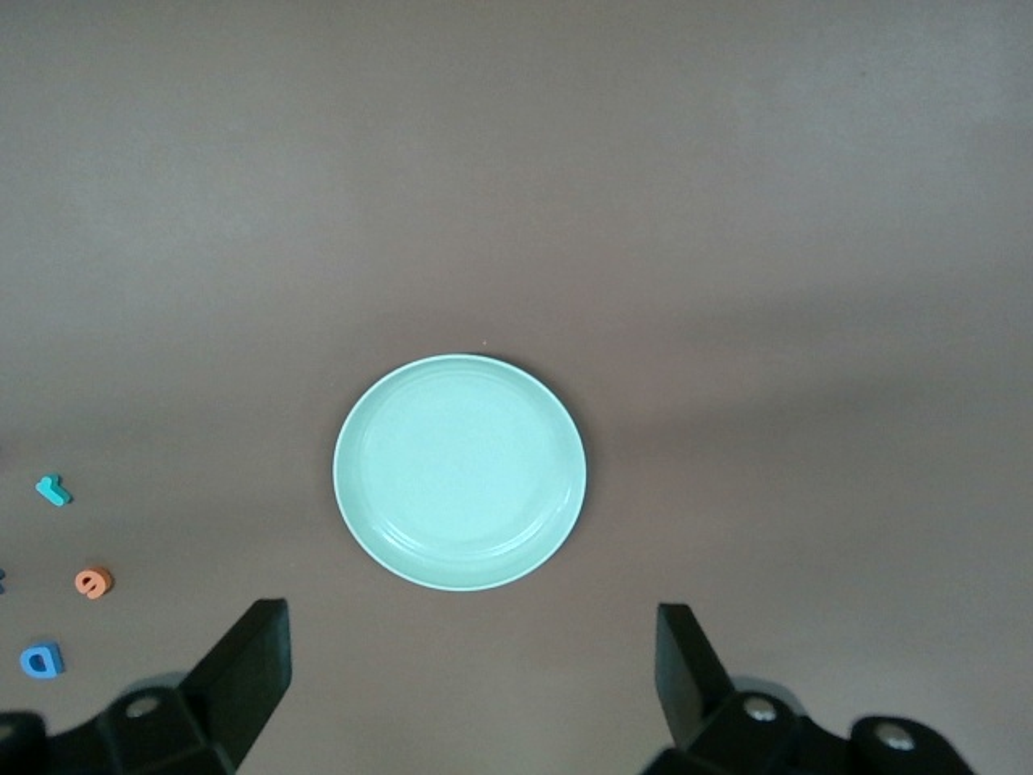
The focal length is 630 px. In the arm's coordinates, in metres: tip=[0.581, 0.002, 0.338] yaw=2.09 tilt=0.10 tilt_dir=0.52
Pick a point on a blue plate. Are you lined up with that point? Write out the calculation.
Blue plate: at (460, 475)
Where the gripper would land: (502, 377)
Offset right in the picture ≈ -0.035 m
Offset up in the picture ≈ -0.082 m
Picture right, in the arm's axes = (cos(yaw), sin(yaw)) = (cos(2.09), sin(2.09)) = (-0.496, 0.868)
Picture up, in the arm's axes = (-sin(yaw), cos(yaw)) = (-0.868, -0.496)
Move = offset right × picture right + offset up × picture up = -0.035 × (-0.496, 0.868) + (-0.082) × (-0.868, -0.496) = (0.089, 0.010) m
Target = tip + move = (0.581, 0.002) + (0.089, 0.010) = (0.670, 0.012) m
Distance to move = √(0.089² + 0.010²) = 0.090 m
Lined up (within 0.02 m)? 0.090 ≥ 0.02, so no
